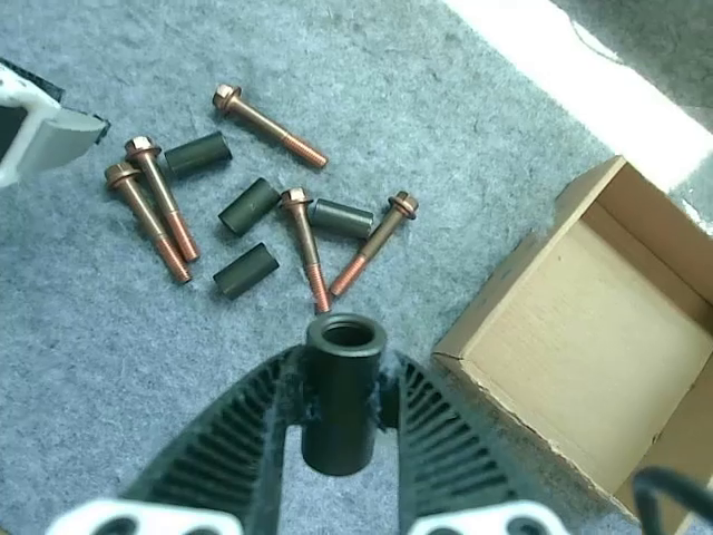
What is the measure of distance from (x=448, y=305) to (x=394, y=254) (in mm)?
46

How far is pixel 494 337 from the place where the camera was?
12.26 inches

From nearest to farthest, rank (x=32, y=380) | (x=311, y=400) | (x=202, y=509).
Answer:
(x=202, y=509) → (x=311, y=400) → (x=32, y=380)

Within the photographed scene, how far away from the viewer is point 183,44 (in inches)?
12.06

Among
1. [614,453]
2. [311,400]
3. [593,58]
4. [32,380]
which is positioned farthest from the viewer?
[593,58]

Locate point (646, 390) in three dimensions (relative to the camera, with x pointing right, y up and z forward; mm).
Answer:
(176, -78, 321)

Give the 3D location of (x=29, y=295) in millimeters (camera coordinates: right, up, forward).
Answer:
(-185, -15, 275)

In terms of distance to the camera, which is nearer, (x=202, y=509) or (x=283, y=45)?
(x=202, y=509)

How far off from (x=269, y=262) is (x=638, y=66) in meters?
0.292

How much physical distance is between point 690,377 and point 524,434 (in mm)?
127

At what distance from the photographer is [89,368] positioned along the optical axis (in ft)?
0.901

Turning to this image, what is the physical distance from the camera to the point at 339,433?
116mm

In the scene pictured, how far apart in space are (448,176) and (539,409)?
155 mm

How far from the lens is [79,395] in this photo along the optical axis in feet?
0.892

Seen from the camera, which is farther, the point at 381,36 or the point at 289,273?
the point at 381,36

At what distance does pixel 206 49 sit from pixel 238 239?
0.119 metres

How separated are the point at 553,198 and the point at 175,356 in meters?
0.253

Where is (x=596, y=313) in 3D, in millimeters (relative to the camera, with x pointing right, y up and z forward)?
(145, -29, 323)

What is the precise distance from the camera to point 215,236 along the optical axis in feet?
0.967

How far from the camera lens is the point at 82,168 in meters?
0.288

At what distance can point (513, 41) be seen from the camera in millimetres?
342

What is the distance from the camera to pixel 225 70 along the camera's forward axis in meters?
0.308

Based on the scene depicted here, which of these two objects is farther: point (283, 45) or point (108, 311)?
point (283, 45)
